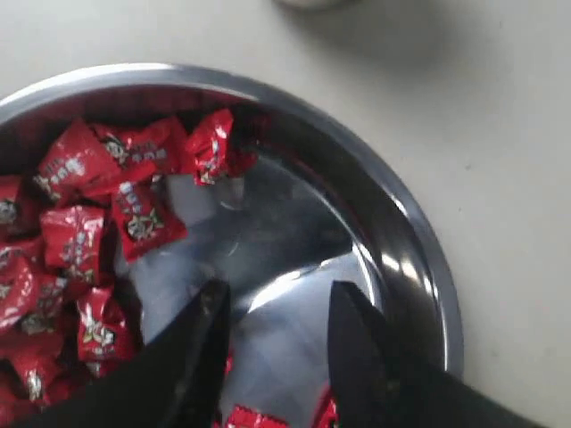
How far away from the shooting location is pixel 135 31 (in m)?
0.196

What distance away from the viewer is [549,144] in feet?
0.684

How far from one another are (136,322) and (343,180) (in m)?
0.114

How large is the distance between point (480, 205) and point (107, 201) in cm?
16.8

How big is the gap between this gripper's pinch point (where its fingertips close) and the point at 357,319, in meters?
0.031

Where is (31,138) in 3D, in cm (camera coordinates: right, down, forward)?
(-10.0, -2.3, 17.6)

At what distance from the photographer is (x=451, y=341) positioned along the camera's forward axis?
0.564ft

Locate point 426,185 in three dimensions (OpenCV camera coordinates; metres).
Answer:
(0.067, -0.005, 0.207)

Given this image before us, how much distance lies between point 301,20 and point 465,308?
0.155 m

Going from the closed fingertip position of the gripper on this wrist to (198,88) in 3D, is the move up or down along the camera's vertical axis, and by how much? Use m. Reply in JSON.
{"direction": "up", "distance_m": 0.071}

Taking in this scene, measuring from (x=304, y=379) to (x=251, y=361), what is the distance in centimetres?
2.7

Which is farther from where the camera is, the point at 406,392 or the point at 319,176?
the point at 319,176

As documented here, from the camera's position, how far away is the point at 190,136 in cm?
18.4

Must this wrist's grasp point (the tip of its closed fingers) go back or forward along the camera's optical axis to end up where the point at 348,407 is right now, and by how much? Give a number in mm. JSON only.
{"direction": "back", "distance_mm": 24}

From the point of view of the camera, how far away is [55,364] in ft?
0.604

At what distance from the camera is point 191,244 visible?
0.202 meters

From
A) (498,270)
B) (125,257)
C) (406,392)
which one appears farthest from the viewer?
(498,270)

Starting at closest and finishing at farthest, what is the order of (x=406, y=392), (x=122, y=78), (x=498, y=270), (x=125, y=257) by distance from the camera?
(x=406, y=392) → (x=122, y=78) → (x=125, y=257) → (x=498, y=270)

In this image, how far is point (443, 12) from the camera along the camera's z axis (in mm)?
203

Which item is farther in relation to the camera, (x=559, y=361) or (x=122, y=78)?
(x=559, y=361)

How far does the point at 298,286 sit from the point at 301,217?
3.3 centimetres

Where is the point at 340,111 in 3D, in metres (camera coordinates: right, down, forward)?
(0.026, -0.039, 0.202)

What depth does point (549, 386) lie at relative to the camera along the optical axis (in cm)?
21.7

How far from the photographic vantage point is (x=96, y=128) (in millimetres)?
178

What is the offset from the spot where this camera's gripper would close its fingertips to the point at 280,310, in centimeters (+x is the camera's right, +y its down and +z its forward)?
(-0.1, 2.3, 8.8)

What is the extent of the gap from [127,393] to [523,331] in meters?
0.206
